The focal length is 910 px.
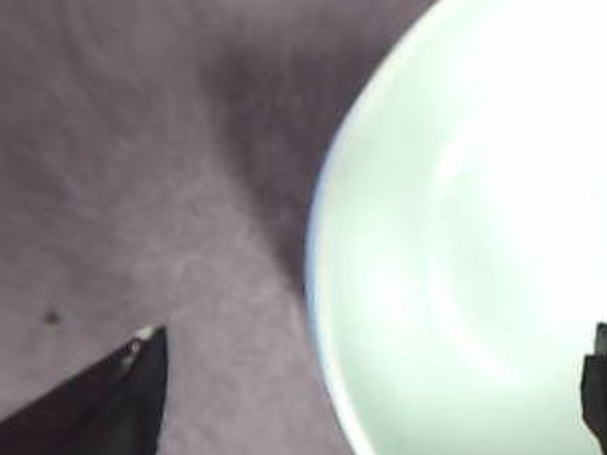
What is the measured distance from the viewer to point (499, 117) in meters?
0.241

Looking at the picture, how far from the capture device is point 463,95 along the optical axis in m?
0.229

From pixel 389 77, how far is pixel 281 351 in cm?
8.6

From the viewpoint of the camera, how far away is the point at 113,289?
24.2 cm

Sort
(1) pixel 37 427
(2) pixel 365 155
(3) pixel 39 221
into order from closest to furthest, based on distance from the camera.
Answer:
(1) pixel 37 427, (2) pixel 365 155, (3) pixel 39 221

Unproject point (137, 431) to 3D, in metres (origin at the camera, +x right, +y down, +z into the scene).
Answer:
(-0.021, 0.026, 0.120)

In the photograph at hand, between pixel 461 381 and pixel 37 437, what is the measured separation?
0.149 m

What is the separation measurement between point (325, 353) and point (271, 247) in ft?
0.205

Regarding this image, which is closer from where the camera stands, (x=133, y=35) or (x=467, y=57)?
(x=467, y=57)

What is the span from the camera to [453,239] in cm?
24.7

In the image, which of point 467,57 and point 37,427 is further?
point 467,57

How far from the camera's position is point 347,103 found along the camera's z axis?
0.821ft

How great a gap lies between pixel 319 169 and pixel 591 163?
7.7 centimetres

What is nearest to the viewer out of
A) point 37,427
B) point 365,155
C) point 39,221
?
point 37,427

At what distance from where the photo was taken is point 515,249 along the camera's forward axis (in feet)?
0.824

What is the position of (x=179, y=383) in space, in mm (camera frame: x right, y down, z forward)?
(-32, 40, 243)

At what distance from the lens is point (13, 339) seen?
0.239 meters

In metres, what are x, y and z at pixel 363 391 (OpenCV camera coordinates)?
(0.013, 0.035, 0.196)

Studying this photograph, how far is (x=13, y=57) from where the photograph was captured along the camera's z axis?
0.242 meters

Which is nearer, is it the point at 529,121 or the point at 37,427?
the point at 37,427

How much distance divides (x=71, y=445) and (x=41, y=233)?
0.482 feet

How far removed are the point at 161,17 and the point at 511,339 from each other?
0.129m

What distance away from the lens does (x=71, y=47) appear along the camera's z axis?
0.243 metres
